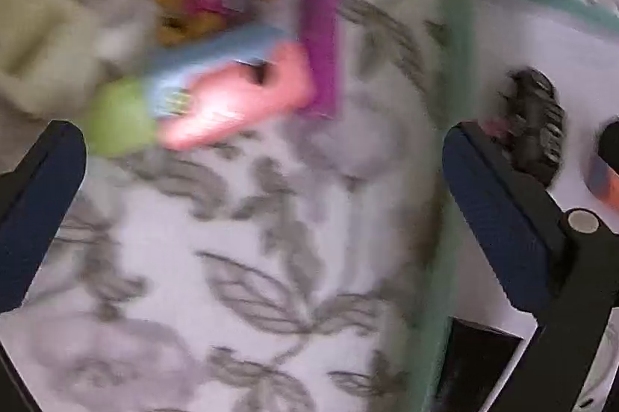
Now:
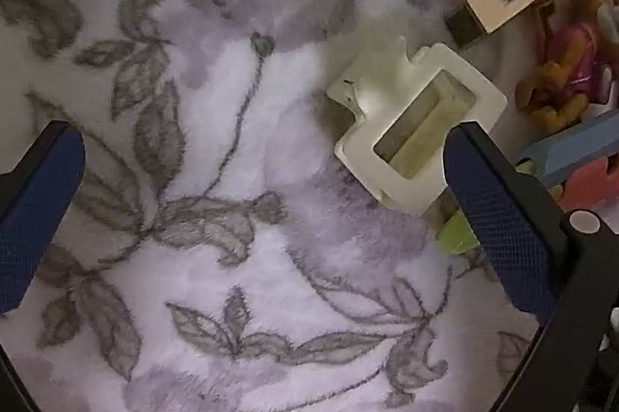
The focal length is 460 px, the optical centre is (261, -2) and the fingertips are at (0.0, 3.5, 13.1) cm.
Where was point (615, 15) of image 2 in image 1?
out of view
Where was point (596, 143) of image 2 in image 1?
[224, 54]
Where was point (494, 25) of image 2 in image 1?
out of view
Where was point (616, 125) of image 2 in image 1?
[250, 36]
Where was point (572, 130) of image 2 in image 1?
[190, 44]
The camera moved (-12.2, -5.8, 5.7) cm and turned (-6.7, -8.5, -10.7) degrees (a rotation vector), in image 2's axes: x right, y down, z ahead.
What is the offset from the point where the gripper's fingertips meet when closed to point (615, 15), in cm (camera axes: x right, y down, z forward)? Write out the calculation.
In image 1: out of view, so can't triangulate
Depth by eye ≈ 14.9 cm
Right of the camera ≈ 14.7 cm
Down from the camera ≈ 0.7 cm
From the fingertips = (right, down, depth) - fingertips = (14.7, 0.7, 14.9) - (0.0, 3.5, 13.1) = (14.7, -2.8, 1.8) cm
Between the fingers? no
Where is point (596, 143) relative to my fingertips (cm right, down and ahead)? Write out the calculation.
In image 1: (224, 54)
Lens distortion: too large to triangulate
Depth by eye ≈ 13.6 cm
Right of the camera ≈ 13.0 cm
Down from the camera ≈ 5.6 cm
From the fingertips = (right, down, depth) - fingertips = (13.0, 5.6, 13.6) - (0.0, 3.5, 13.1) = (13.0, 2.1, 0.5) cm
Between the fingers? no
